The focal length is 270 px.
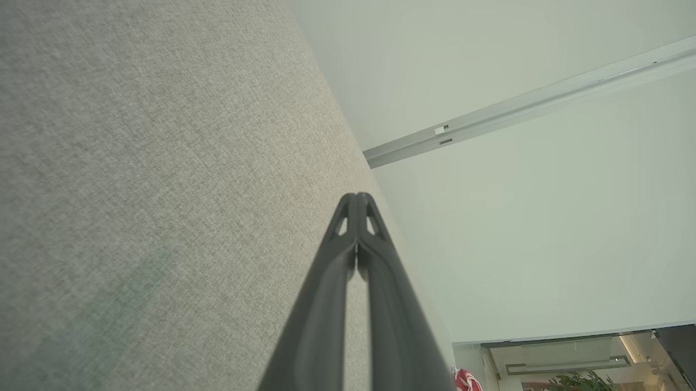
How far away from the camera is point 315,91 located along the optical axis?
0.332 metres

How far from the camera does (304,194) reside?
9.42 inches

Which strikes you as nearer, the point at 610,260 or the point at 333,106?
the point at 333,106

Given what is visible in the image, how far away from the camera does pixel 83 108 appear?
11.2cm

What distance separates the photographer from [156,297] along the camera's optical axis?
0.120 metres

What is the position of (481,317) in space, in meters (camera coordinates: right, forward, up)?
(0.540, 1.066, -0.551)

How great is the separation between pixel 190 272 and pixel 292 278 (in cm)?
7.8

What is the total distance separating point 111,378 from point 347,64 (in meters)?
0.674

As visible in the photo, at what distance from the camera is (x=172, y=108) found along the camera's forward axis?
0.489 feet

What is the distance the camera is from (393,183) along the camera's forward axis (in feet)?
2.710

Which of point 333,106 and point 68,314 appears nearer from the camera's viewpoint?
point 68,314

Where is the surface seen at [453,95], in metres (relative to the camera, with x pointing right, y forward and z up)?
(0.252, 0.643, 0.214)

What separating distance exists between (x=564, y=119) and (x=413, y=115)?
0.352 meters

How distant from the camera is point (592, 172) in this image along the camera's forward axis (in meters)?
0.665

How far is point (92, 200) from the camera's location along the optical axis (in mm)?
107

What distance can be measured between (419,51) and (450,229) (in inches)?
21.73

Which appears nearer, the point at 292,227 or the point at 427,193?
the point at 292,227

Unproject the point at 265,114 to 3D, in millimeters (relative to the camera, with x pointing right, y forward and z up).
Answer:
(-70, 221, 58)

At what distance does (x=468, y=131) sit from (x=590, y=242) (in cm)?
53.3

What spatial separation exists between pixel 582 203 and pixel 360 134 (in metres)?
0.644

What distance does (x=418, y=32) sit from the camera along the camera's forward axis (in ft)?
1.924

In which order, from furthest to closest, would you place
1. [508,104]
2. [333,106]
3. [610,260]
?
[610,260]
[508,104]
[333,106]

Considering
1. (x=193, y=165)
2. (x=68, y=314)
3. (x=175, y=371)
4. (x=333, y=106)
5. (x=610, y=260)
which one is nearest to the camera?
(x=68, y=314)
